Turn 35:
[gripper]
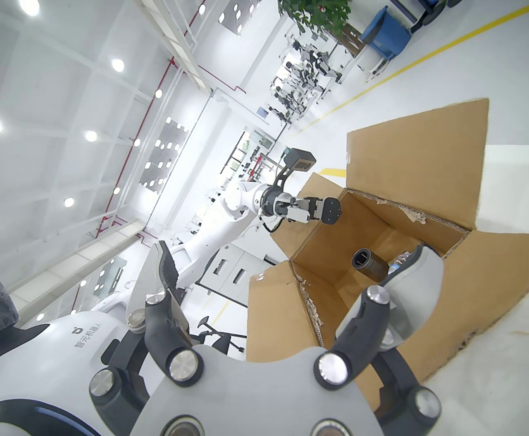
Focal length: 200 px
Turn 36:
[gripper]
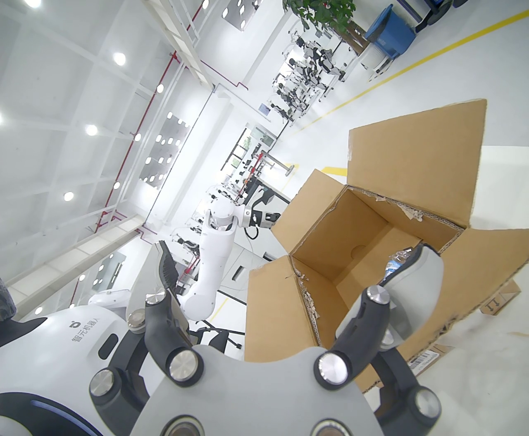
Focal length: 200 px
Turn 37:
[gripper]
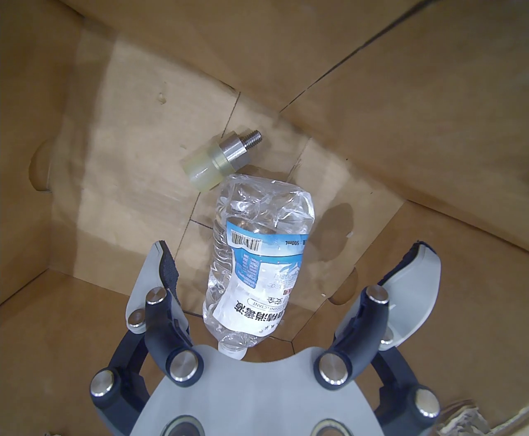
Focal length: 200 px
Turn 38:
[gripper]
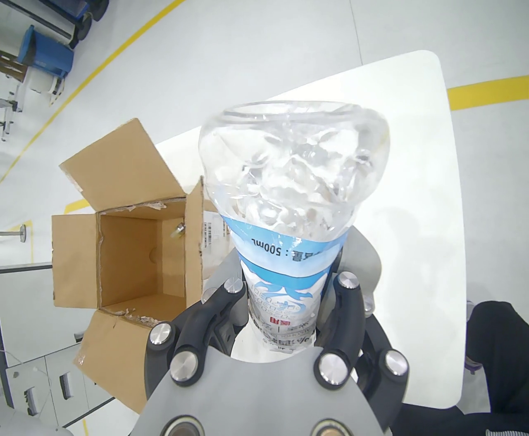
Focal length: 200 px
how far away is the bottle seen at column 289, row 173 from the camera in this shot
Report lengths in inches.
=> The z-distance from the camera to the bottle seen at column 289, row 173 is 2.6 inches.
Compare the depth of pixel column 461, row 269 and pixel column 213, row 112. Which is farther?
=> Comparing pixel column 213, row 112 and pixel column 461, row 269, the more distant object is pixel column 213, row 112.
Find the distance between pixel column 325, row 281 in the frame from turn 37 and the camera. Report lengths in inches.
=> Judging by eye, pixel column 325, row 281 in the frame from turn 37 is 8.7 inches from the camera.
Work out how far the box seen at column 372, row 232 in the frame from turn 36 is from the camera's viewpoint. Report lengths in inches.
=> The distance from the camera to the box seen at column 372, row 232 in the frame from turn 36 is 20.2 inches.
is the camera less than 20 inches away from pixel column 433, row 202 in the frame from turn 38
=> Yes.
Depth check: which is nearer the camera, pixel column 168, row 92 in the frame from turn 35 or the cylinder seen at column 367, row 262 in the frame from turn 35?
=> From the camera's viewpoint, the closer of pixel column 168, row 92 in the frame from turn 35 and the cylinder seen at column 367, row 262 in the frame from turn 35 is the cylinder seen at column 367, row 262 in the frame from turn 35.
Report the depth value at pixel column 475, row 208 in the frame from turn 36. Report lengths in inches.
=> The range from the camera to pixel column 475, row 208 in the frame from turn 36 is 13.6 inches.
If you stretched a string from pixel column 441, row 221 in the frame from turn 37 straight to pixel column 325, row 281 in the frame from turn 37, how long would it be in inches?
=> The estimated distance from pixel column 325, row 281 in the frame from turn 37 to pixel column 441, row 221 in the frame from turn 37 is 4.7 inches.
